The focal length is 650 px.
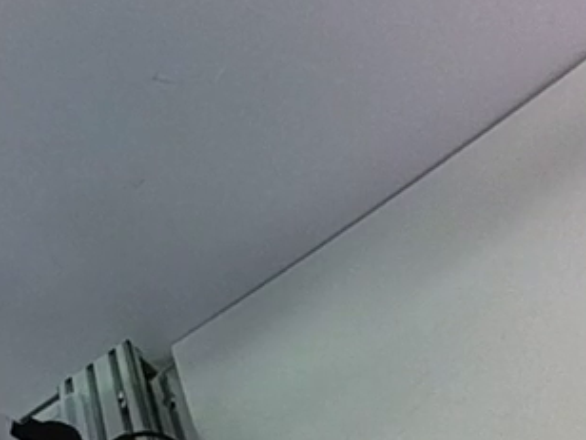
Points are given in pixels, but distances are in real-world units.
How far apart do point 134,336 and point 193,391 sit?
83 millimetres

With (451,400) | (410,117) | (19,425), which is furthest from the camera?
(410,117)

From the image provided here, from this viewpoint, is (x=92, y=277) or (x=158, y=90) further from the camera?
(x=92, y=277)

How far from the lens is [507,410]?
421 millimetres

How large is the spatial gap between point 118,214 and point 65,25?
0.17 m

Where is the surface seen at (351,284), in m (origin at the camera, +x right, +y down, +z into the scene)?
(0.051, 0.056, 0.567)

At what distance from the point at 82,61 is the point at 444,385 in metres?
0.35

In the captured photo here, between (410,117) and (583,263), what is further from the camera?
(410,117)

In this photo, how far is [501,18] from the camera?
0.56 m

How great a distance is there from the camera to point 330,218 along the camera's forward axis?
1.990 ft

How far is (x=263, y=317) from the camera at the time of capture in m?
0.59

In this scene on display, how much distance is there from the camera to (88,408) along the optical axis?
0.58 m

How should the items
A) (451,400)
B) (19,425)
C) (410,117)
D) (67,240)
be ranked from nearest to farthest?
1. (19,425)
2. (451,400)
3. (67,240)
4. (410,117)

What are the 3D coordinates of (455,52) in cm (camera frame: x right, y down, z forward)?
(14.7, -14.8, 56.1)

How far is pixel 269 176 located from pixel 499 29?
251 millimetres

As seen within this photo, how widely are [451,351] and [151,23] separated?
0.33 m

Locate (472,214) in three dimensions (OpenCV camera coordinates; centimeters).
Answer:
(15.6, -0.5, 55.4)

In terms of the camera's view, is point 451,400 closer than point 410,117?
Yes

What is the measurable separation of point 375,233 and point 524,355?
0.19m

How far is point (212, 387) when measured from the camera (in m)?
0.56

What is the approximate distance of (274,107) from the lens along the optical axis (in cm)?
52.9

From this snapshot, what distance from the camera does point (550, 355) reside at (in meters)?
0.43

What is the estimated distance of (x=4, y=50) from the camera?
0.43m
